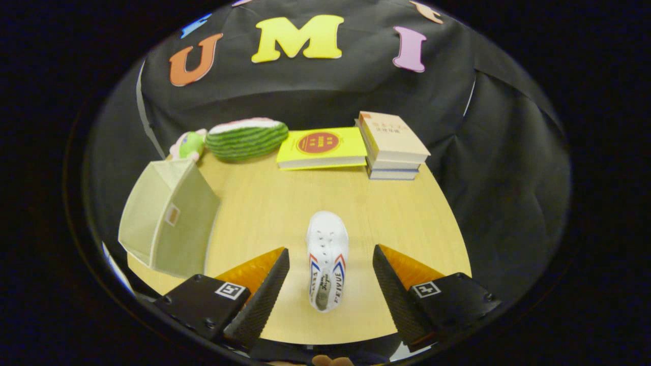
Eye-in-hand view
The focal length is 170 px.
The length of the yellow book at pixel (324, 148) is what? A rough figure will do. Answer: 275 mm
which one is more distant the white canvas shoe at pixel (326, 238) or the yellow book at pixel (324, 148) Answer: The yellow book
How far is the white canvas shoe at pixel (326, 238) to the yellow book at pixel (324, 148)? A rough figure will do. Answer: 320 mm
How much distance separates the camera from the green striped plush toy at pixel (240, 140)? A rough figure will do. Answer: 435 mm
